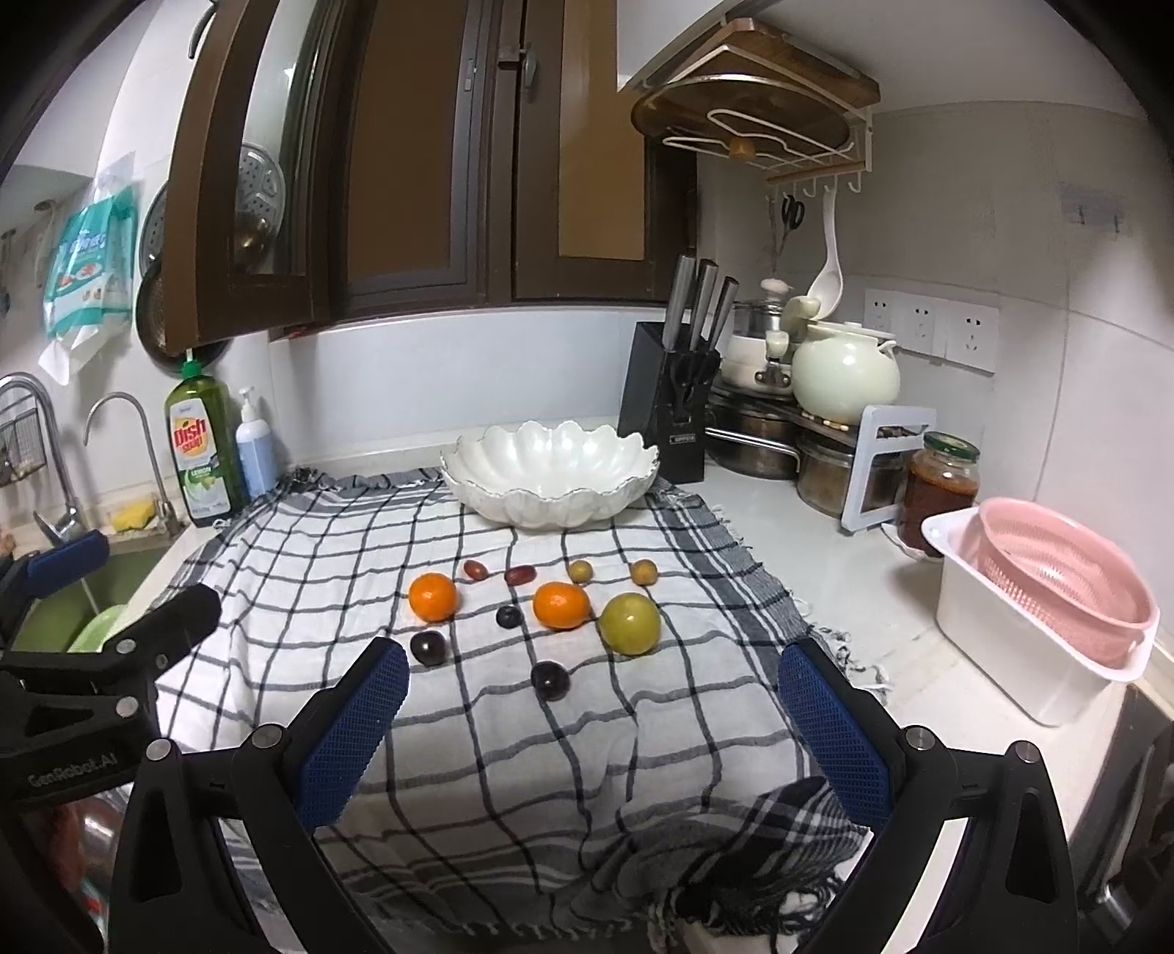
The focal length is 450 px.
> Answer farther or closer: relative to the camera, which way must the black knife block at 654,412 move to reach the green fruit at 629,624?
Closer.
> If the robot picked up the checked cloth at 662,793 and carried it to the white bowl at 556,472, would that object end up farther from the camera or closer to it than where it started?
Farther.
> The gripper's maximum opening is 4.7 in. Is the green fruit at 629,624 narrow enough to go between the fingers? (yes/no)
Yes.
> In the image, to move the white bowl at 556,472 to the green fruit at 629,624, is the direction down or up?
Down.
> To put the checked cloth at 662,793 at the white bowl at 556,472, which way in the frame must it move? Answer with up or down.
Up.
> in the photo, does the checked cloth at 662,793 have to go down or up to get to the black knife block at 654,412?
Up.
